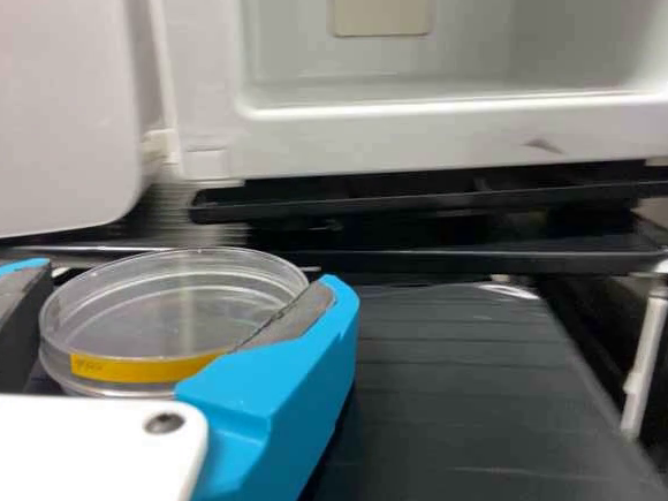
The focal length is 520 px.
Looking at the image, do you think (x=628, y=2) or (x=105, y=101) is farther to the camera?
(x=628, y=2)

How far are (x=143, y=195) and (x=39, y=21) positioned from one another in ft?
0.424

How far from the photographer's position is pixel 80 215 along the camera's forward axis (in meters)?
0.310

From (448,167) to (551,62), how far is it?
0.751 ft

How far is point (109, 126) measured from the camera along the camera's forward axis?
29.1cm

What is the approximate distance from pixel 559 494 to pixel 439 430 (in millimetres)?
33

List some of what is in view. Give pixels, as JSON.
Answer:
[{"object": "yellow strip", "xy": [147, 369]}]

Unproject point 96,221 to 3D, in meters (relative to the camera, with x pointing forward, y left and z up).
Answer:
(0.313, 0.144, 0.017)

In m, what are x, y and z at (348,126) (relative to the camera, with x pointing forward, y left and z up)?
(0.264, -0.007, 0.064)

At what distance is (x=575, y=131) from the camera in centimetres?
27.7

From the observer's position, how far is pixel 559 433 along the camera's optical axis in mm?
147

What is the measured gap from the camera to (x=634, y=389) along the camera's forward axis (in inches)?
11.80

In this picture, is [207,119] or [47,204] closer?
[207,119]

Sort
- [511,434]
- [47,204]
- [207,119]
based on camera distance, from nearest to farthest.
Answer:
1. [511,434]
2. [207,119]
3. [47,204]

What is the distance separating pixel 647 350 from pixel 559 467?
0.186 m

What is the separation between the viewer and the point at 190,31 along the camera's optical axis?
0.788 ft

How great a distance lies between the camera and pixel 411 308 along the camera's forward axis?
204 millimetres

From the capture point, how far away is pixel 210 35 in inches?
9.52
